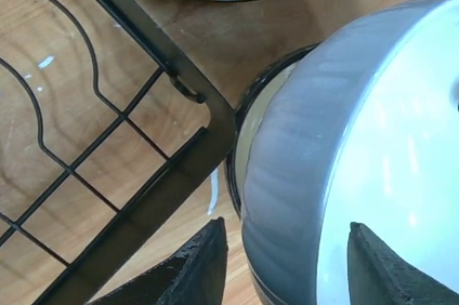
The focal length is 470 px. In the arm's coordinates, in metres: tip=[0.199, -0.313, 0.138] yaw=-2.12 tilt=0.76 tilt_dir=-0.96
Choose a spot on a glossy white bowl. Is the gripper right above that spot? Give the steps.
Glossy white bowl: at (369, 155)
Going straight down, the gripper lands at: (230, 182)
Gap right in the image ≈ 0.035 m
Gap up in the image ≈ 0.021 m
Image right, in the arm's axes = (cos(yaw), sin(yaw)) = (cos(-2.12), sin(-2.12)) = (-0.522, -0.853)
Image up, in the arm's axes = (-sin(yaw), cos(yaw)) = (0.853, -0.522)
Move = gap right × image right + gap up × image up = 0.035 × (-0.522, -0.853) + 0.021 × (0.853, -0.522) = (0.000, -0.041) m
Target = tip + move = (0.199, -0.313) + (0.000, -0.041) = (0.199, -0.354) m
Length of the move = √(0.000² + (-0.041)²) = 0.041 m
Lined up (within 0.02 m)? 0.041 ≥ 0.02, so no
